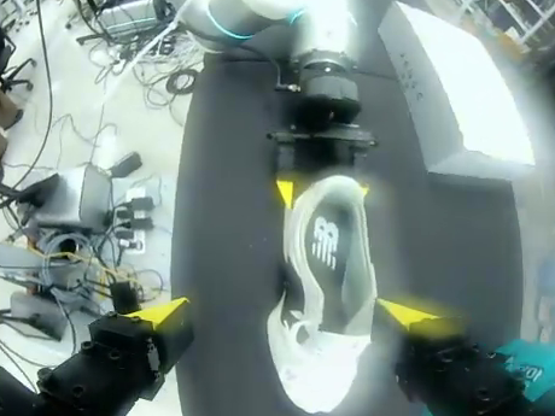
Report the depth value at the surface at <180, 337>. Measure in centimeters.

Its depth is about 9.1 cm.

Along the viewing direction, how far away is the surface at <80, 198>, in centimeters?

It's about 71.8 cm away.

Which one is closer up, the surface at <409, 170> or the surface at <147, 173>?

The nearer one is the surface at <409, 170>.

